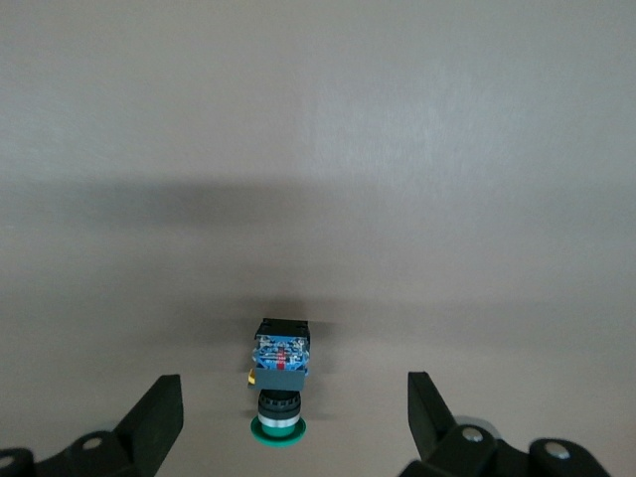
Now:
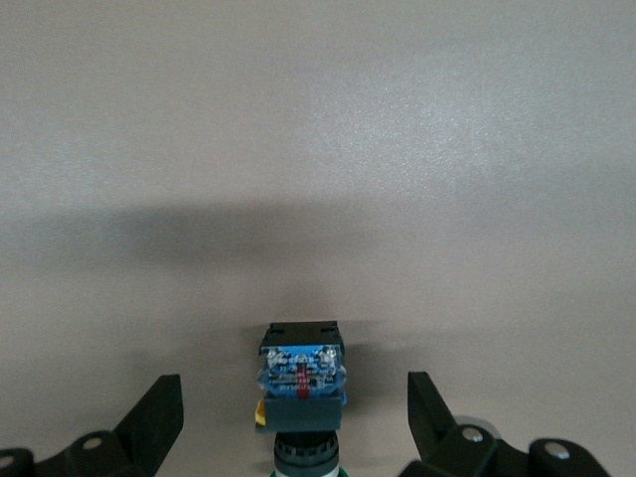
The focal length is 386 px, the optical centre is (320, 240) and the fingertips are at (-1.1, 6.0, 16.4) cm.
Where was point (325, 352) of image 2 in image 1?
[297, 341]
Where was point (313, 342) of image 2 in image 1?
[290, 334]
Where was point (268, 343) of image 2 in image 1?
[261, 332]
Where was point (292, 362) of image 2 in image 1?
[275, 345]
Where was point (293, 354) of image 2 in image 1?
[276, 340]
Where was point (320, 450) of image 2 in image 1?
[288, 403]
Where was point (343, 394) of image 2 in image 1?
[306, 368]
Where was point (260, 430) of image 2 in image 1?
[251, 387]
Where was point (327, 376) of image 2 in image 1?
[297, 356]
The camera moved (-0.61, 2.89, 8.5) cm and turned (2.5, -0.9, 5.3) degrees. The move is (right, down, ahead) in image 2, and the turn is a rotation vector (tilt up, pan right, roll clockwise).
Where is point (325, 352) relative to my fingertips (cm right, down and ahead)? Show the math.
Same point in image 1: (297, 341)
Lens distortion: small, but the shift is too small to rely on once the turn is undone
Depth: about 15.2 cm
Right of the camera = (x - centre x) * depth / focal length = (325 - 320) * 15.2 / 386 = 0.2 cm
Down from the camera = (y - centre y) * depth / focal length = (352 - 240) * 15.2 / 386 = 4.4 cm
Offset = (right, down, depth) - fingertips = (0.2, 4.4, 15.2) - (-1.1, 6.0, 16.4) = (1.3, -1.6, -1.2) cm
Between the fingers? maybe
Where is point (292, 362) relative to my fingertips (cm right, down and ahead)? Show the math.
Same point in image 1: (275, 345)
Lens distortion: small
With the camera's turn undone = (275, 345) rotated by (-2.5, 0.9, -5.3) degrees = (291, 367)
Shift in y = 367 - 362 = 5 px, too small to triangulate
Depth: about 15.2 cm
Right of the camera = (x - centre x) * depth / focal length = (292 - 320) * 15.2 / 386 = -1.1 cm
Down from the camera = (y - centre y) * depth / focal length = (362 - 240) * 15.2 / 386 = 4.8 cm
Offset = (right, down, depth) - fingertips = (-1.1, 4.8, 15.2) - (-1.1, 6.0, 16.4) = (0.0, -1.2, -1.2) cm
Between the fingers? maybe
